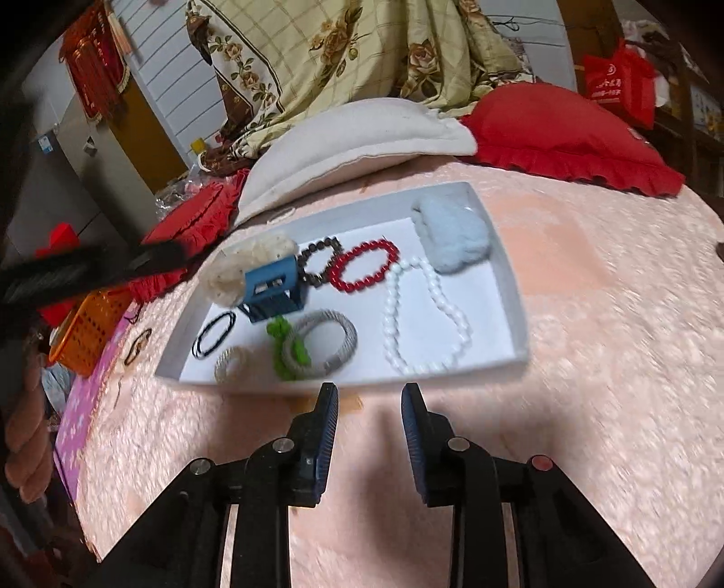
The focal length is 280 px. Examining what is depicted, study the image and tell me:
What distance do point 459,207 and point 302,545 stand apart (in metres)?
0.279

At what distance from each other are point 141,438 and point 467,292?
38.0 centimetres

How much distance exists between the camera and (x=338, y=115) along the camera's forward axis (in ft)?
1.202

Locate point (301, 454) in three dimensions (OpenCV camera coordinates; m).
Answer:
(-0.019, 0.040, 0.076)

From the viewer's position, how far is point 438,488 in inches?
2.55

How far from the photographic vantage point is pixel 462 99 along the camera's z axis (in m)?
0.644

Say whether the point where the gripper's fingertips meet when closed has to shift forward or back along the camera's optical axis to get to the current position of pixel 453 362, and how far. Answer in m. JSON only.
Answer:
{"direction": "forward", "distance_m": 0.046}

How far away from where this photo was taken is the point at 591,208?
21.1 centimetres

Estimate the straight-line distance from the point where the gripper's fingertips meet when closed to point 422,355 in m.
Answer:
0.070

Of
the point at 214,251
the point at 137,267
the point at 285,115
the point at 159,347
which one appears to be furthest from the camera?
the point at 285,115

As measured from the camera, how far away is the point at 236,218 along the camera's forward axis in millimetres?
414

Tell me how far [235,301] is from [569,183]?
1.425ft

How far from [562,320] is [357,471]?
17.1 centimetres

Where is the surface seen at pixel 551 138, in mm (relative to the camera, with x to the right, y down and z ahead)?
(251, -247, 251)

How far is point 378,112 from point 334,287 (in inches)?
11.78

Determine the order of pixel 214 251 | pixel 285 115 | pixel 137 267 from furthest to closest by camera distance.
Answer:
pixel 285 115, pixel 214 251, pixel 137 267

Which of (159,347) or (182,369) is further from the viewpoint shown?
(159,347)

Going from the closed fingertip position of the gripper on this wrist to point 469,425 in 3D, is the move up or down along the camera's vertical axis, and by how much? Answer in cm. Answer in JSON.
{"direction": "down", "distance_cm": 2.4}

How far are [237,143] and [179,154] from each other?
0.524 metres

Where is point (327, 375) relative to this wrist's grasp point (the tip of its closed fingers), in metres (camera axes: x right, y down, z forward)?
(-0.028, 0.004, 0.073)

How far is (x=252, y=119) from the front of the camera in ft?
2.556

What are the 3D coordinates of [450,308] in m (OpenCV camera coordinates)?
(0.063, -0.009, 0.198)

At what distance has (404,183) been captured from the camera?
352mm

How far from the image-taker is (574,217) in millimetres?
212

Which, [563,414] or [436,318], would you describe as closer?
[563,414]

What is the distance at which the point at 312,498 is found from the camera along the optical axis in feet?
0.215
